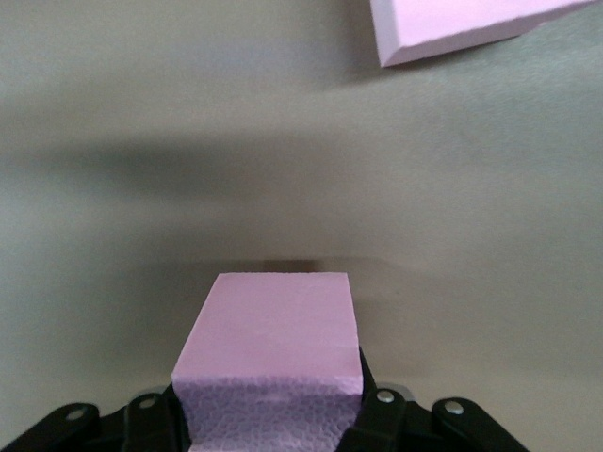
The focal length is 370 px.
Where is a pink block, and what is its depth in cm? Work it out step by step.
Location: (267, 377)
Opposite edges: (177, 362), (359, 362)
Apparent size = 359 - 177 = 182 px
Real size: about 5.6 cm
Depth = focal length * real size / apparent size = 370 * 5.6 / 182 = 11.4 cm
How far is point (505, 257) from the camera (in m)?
0.17
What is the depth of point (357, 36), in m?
0.15
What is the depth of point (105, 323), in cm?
21.7
